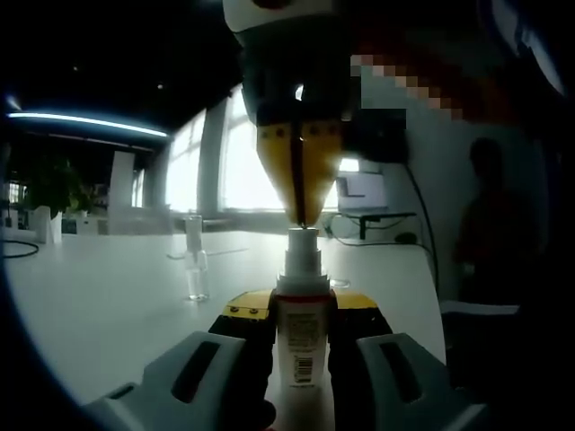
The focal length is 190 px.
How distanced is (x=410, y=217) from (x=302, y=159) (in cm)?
121.2

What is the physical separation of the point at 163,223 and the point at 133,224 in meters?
0.214

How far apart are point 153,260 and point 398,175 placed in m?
1.311

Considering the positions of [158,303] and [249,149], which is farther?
[249,149]

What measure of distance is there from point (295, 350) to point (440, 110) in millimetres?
1506

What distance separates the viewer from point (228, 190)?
2254mm

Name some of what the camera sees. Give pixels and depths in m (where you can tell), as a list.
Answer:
- white table (108, 296)
- white labelled pump bottle (300, 337): 0.091 m

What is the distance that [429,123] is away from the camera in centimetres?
95.3

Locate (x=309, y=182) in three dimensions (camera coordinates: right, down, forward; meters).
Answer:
(0.008, -0.014, 0.094)

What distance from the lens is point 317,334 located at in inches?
3.58

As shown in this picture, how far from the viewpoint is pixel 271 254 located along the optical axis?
1.896 ft

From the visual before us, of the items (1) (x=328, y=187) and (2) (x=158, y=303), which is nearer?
(1) (x=328, y=187)

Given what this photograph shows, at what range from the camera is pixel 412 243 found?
0.668 m

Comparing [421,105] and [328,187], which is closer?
[328,187]

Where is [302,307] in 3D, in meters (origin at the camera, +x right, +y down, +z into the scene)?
(0.005, 0.050, 0.089)

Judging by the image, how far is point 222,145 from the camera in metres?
2.378

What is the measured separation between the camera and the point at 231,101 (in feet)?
7.806

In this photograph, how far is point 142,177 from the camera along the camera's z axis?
3.928 m
